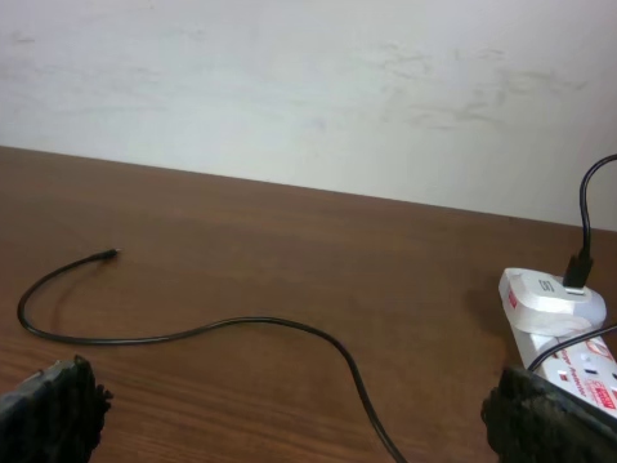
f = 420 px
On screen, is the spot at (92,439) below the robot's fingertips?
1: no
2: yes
2
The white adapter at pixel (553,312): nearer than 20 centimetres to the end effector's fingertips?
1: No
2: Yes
1
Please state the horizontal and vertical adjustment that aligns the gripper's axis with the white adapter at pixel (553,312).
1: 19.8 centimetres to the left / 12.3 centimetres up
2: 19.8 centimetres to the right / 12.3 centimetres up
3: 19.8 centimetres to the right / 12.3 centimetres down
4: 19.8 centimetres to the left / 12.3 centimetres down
3
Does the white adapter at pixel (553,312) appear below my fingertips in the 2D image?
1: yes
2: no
2
